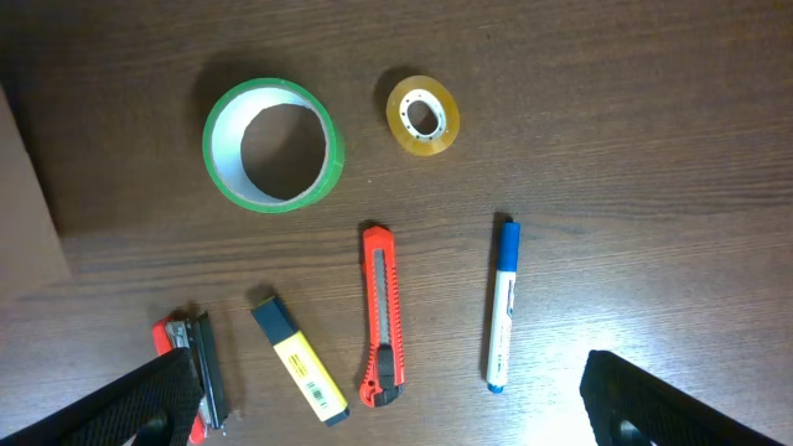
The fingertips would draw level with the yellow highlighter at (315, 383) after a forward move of 16.6 centimetres.
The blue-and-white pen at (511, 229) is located 23.6 centimetres from the end effector's fingertips.
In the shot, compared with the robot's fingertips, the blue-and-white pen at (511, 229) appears higher.
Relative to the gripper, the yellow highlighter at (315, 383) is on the left.
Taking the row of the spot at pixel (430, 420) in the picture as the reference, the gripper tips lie above it.
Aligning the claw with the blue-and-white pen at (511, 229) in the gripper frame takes 9.0 centimetres right and 6.4 centimetres down.
